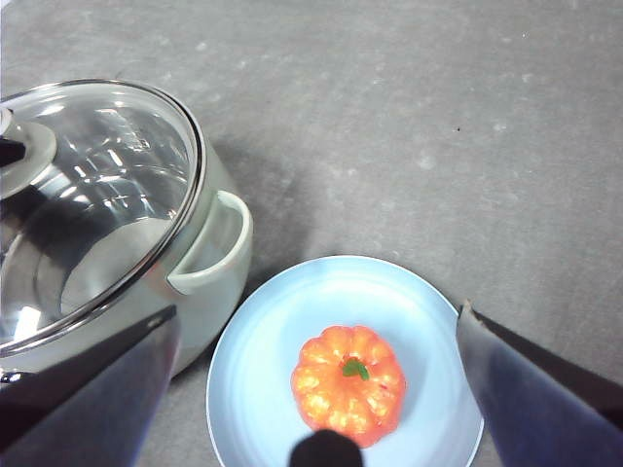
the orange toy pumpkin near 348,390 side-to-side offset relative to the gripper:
right by 0.02 m
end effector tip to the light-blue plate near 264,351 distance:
0.24 m
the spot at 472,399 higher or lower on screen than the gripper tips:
lower
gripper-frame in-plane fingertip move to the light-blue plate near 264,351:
left by 0.04 m; down by 0.15 m
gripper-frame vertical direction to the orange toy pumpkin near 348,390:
down
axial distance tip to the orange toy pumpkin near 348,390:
0.11 m
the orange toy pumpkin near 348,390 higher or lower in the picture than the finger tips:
lower
